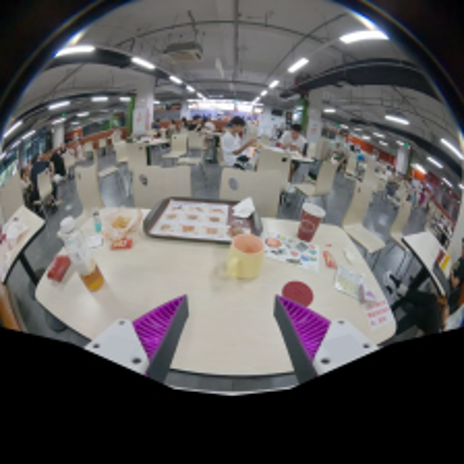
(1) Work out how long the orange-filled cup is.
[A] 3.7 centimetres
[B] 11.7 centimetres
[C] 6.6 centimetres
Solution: B
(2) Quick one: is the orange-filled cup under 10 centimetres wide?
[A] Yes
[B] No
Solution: A
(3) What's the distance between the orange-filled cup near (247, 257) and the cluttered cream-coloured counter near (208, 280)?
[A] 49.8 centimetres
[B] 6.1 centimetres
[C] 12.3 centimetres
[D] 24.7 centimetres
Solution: C
